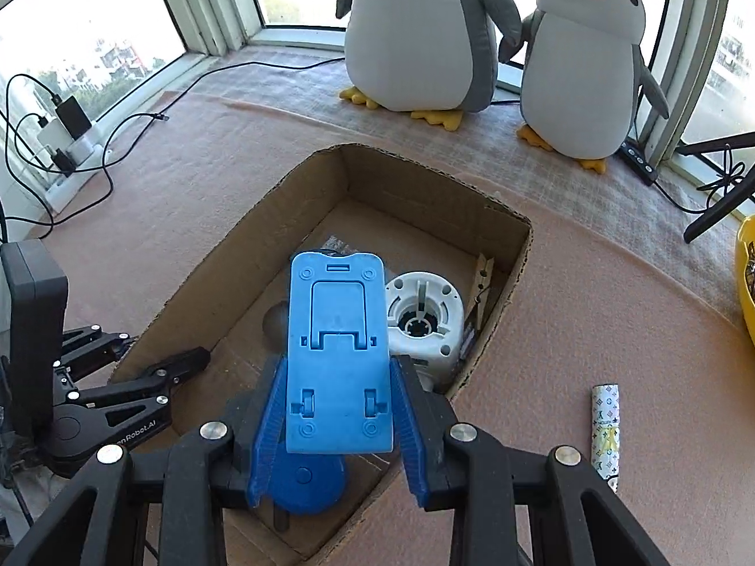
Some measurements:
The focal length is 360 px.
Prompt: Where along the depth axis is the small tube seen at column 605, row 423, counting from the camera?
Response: Roughly 0.170 meters

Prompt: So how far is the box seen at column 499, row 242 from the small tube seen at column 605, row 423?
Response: Roughly 0.148 meters

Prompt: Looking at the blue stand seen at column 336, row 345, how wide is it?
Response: Roughly 0.034 meters

